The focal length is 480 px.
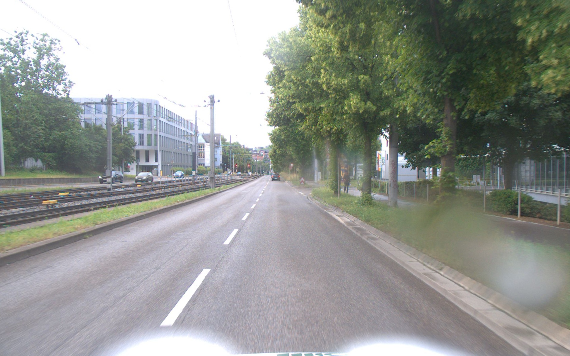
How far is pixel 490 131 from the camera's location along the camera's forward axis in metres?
18.7

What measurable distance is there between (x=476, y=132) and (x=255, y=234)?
1321 centimetres

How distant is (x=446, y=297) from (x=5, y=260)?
691cm

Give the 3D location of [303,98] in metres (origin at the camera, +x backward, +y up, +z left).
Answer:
(-20.38, 3.11, -0.59)

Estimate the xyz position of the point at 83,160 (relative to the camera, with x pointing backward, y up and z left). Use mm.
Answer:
(-65003, 1823, 27935)

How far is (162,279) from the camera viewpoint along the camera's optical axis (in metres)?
7.10

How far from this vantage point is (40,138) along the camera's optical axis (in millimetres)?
72525

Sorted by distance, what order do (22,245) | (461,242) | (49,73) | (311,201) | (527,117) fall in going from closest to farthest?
(461,242) → (22,245) → (527,117) → (311,201) → (49,73)

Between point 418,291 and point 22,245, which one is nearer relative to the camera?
point 418,291

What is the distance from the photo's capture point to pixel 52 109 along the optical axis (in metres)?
68.5

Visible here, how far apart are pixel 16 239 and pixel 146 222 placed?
5.48 metres

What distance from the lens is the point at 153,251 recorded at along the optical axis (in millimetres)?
9688

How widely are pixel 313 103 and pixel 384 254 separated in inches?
430

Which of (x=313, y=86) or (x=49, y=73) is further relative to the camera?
(x=49, y=73)

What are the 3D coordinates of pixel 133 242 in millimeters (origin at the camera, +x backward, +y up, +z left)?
(-10739, -1440, 3494)

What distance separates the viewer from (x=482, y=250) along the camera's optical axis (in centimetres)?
741

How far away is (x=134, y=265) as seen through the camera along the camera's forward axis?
811cm

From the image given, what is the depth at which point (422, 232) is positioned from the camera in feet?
35.7

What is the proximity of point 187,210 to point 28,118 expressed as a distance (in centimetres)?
4818

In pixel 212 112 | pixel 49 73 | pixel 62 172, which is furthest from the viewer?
pixel 49 73

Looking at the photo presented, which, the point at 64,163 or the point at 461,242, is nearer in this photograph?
the point at 461,242

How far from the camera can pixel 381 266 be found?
8339 millimetres

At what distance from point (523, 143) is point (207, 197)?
1839cm
